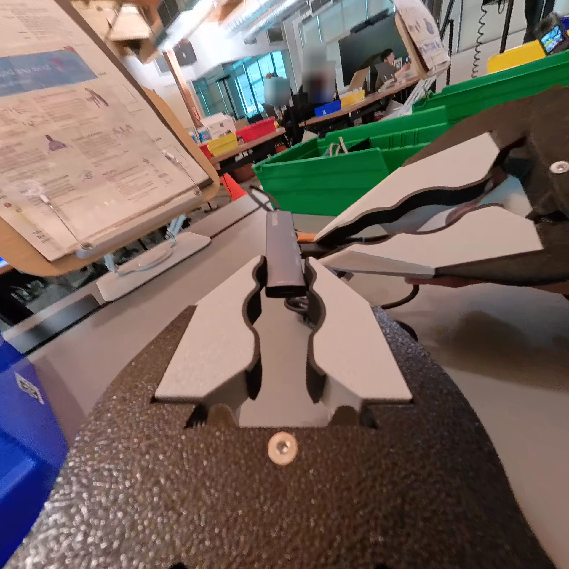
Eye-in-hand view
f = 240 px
* **the tilted document stand seen at (x=77, y=138) depth (from camera):** 36.1cm.
* **point-to-point distance the orange cone seen at (x=234, y=188)–the tilted document stand seen at (x=77, y=138):** 325.6cm.
* **viewer distance to the orange cone seen at (x=234, y=188):** 338.3cm.
* **dist the grey table seen at (x=461, y=354) to the dark grey USB hub seen at (x=283, y=246):** 15.0cm.
* **depth of point (x=558, y=517):** 10.4cm.
* **lens-to-dark grey USB hub seen at (x=283, y=246) distance:** 14.9cm.
* **point (x=216, y=385) distance from point (x=187, y=225):** 227.2cm.
